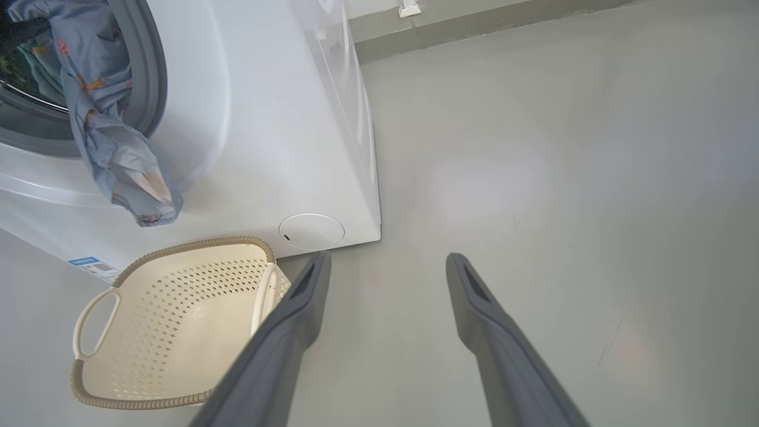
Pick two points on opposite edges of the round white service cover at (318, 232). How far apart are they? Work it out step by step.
Actual size ≈ 10.6 cm
Edges: (278, 232), (344, 232)
Size in pixels = 344 − 278 = 66 px
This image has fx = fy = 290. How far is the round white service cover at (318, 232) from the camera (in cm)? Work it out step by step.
Depth = focal length × actual size / size in pixels = 290 × 10.6 / 66 = 46.6 cm
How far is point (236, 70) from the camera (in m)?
0.266
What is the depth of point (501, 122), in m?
0.633
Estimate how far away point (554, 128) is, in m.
0.588
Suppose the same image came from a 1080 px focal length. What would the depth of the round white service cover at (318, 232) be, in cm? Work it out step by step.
Depth = focal length × actual size / size in pixels = 1080 × 10.6 / 66 = 173.5 cm
